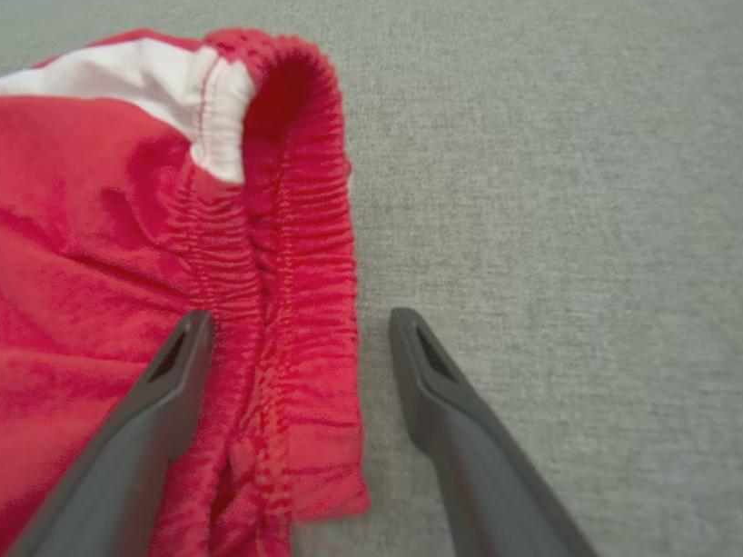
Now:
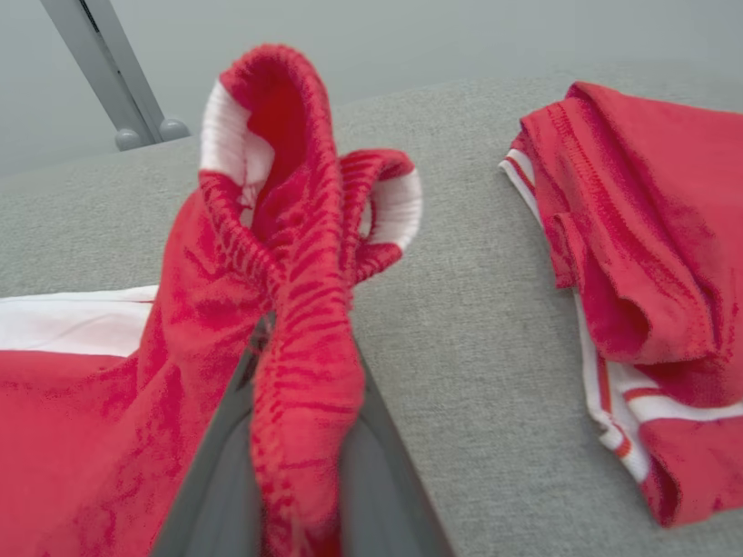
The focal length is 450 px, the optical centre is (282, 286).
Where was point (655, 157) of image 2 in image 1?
out of view
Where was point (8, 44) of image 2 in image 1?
out of view
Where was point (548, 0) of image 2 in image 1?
out of view
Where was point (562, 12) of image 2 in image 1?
out of view
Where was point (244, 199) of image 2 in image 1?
moved
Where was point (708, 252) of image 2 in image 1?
out of view
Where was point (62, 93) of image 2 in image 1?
out of view
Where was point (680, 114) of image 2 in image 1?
out of view
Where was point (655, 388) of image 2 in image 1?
out of view
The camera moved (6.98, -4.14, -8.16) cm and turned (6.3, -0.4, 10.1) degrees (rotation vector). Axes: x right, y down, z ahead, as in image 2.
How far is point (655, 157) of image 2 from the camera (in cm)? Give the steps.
In image 1: out of view, so can't triangulate
Depth: about 16.9 cm
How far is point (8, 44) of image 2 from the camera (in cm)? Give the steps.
In image 1: out of view, so can't triangulate
Depth: about 55.7 cm
